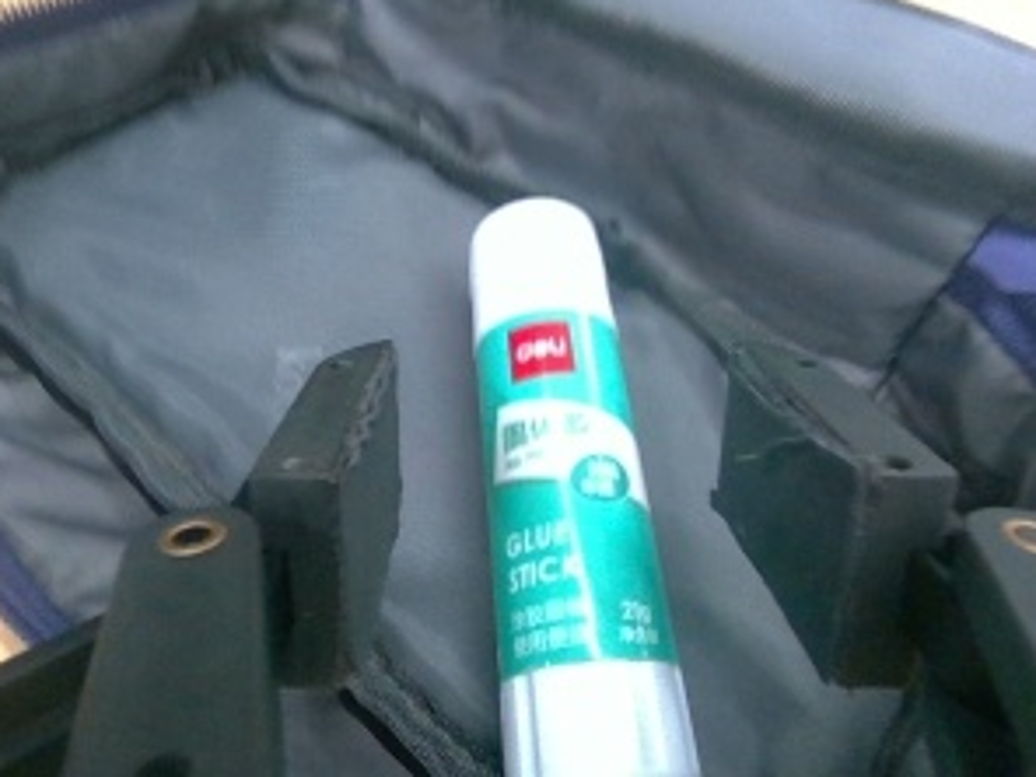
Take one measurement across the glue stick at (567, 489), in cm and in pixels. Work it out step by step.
Actual size ≈ 1.9 cm
Endpoints: (489, 496), (643, 484)
Apparent size = √((643 - 489)² + (496 - 484)²) = 154 px
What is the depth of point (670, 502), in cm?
13.5
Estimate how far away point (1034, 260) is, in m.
0.12
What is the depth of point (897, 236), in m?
0.13
